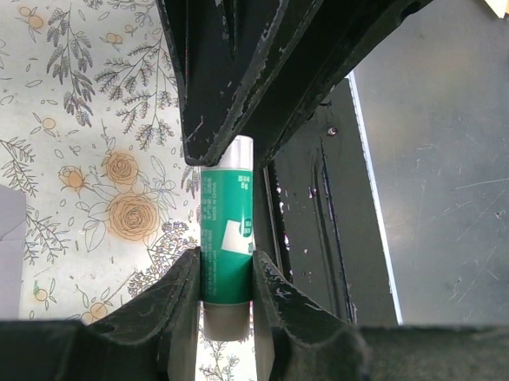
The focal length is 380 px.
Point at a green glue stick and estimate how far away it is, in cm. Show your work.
Pixel: (226, 234)
Edges: (227, 149), (227, 340)
Size in pixels = 340 - 149 = 191 px
Physical size ≈ 6.8 cm
Depth = focal length × physical size / size in pixels = 380 × 6.8 / 191 = 13.5 cm
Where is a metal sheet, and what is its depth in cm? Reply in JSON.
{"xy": [474, 251], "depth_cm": 46.5}
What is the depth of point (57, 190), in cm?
28.5
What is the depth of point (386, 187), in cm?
42.4
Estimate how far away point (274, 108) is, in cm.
14.1
